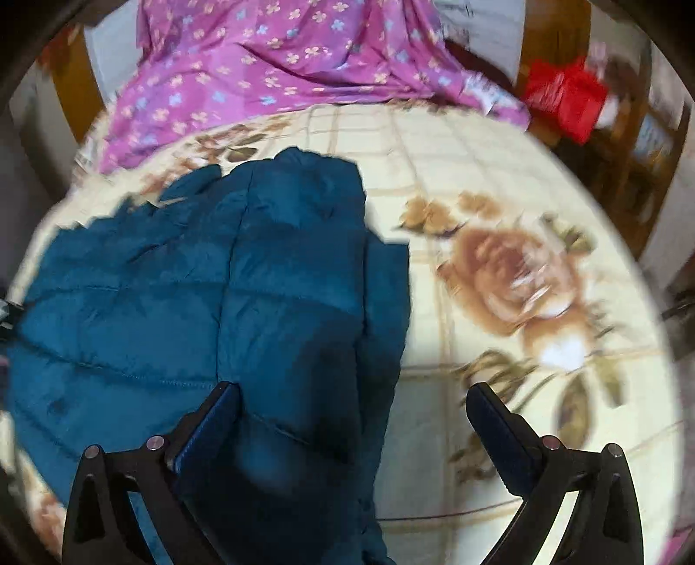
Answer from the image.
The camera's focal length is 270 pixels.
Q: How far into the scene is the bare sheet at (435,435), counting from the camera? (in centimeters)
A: approximately 14.8 centimeters
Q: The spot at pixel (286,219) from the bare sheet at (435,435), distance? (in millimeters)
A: approximately 170 millimeters
